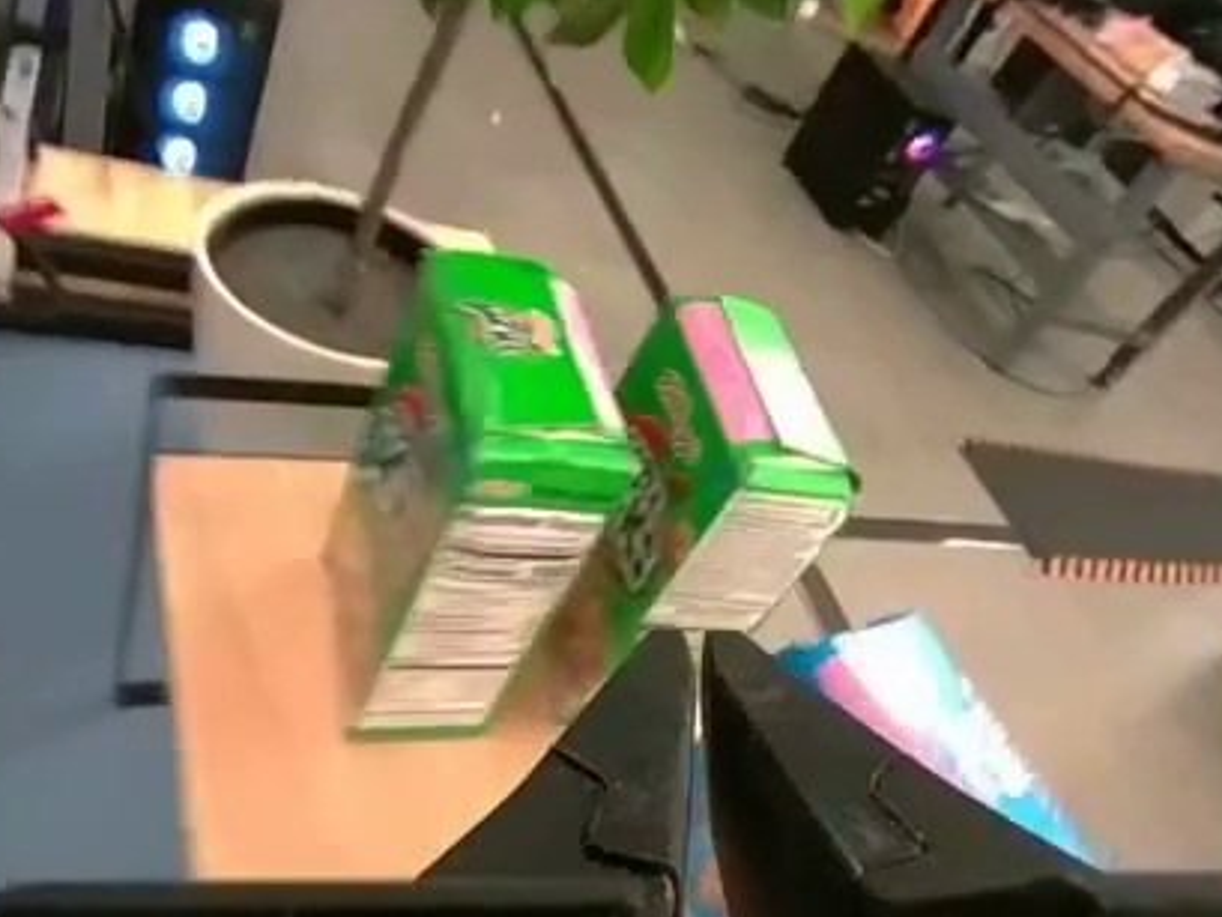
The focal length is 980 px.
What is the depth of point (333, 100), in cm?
259.9
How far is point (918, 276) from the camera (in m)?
3.412
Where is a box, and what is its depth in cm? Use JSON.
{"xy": [491, 479], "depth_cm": 20.7}
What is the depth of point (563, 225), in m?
2.636
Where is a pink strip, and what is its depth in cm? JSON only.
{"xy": [703, 318], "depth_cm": 27.1}
